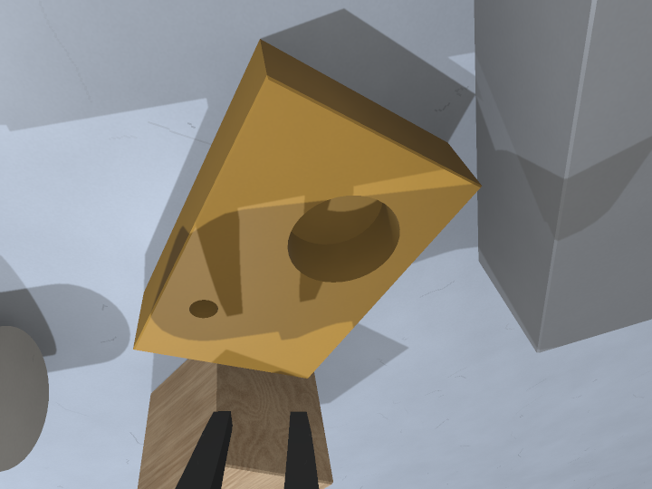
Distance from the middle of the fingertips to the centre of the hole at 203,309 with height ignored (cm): 2.4 centimeters
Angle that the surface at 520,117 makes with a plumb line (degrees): 0 deg
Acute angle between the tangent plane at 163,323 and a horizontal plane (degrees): 0 deg
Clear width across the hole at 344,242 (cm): 3.2 centimeters
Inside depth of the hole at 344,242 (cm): 1.7 centimeters
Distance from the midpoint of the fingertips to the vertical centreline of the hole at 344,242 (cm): 5.0 centimeters
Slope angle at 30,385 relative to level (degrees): 90 deg
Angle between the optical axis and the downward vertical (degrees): 43 deg
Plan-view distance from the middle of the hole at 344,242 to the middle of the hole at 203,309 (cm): 4.6 centimeters
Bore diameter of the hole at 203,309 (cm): 0.8 centimeters
